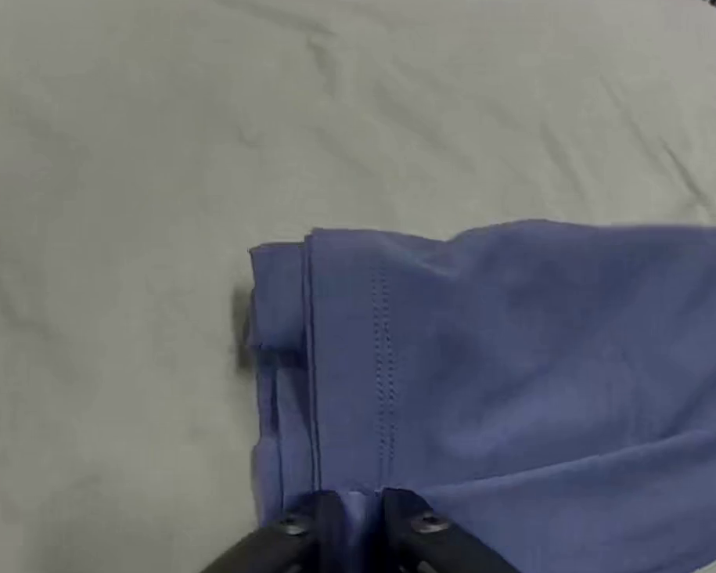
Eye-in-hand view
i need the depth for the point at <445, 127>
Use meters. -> About 0.212 meters from the camera.
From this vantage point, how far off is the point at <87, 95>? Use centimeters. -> 21.0 centimeters, roughly.
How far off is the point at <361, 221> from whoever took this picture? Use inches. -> I'd estimate 6.7 inches.
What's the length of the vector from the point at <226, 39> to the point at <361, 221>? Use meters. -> roughly 0.180 meters
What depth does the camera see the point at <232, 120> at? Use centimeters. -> Estimated at 20.1 centimeters.
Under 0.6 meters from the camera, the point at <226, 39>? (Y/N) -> Y
